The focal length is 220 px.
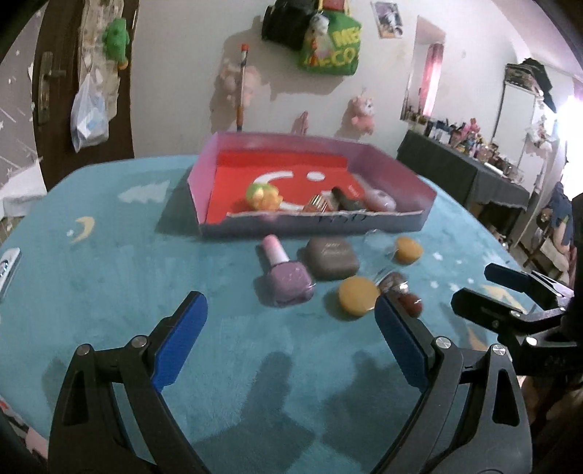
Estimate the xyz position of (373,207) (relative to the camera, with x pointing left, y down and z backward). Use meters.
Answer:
(-0.124, -0.037, -0.315)

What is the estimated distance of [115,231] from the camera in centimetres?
22.2

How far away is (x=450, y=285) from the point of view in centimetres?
21.6

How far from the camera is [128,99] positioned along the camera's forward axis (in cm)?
87.8

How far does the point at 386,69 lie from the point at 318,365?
5.222ft

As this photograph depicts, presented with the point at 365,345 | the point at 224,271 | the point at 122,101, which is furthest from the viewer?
the point at 122,101

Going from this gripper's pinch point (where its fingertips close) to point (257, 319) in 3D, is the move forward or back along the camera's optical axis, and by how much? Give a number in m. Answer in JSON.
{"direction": "forward", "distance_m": 0.037}

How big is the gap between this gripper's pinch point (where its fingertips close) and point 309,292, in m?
0.058

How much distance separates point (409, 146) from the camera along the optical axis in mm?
1345

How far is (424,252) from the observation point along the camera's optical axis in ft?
0.862

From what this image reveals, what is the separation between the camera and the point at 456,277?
22.8 cm

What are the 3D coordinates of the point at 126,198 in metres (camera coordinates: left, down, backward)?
(0.256, -0.054, -0.283)

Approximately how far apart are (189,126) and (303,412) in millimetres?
1384

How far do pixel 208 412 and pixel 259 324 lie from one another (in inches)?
3.17

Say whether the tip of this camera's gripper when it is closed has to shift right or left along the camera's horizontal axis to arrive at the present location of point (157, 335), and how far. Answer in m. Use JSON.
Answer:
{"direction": "left", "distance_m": 0.051}

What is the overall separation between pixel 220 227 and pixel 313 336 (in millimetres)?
138

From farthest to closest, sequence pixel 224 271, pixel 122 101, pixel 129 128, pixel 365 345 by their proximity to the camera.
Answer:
pixel 129 128
pixel 122 101
pixel 224 271
pixel 365 345

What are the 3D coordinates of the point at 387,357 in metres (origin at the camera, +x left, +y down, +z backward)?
(-0.078, 0.100, -0.148)

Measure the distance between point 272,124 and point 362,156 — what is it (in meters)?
0.933

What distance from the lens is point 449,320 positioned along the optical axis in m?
0.176

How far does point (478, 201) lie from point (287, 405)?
4.597 feet

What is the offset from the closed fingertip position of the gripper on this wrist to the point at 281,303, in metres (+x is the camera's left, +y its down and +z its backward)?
(0.007, 0.025, -0.053)

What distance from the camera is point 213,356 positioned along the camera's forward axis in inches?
5.39

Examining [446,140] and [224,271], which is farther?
[446,140]

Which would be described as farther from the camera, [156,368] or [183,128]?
[183,128]

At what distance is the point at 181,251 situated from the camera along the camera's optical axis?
21.6cm
